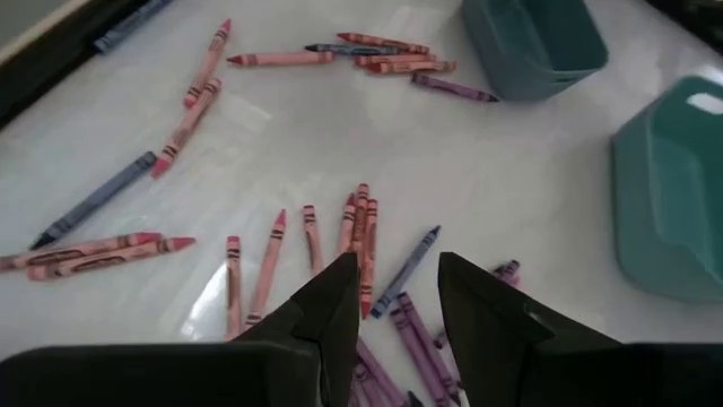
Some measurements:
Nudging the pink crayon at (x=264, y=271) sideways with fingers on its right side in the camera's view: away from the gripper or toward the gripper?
away from the gripper
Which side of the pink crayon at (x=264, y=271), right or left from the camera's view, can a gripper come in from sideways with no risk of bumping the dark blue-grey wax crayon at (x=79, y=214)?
right
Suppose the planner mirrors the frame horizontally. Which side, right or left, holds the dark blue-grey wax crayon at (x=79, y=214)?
right
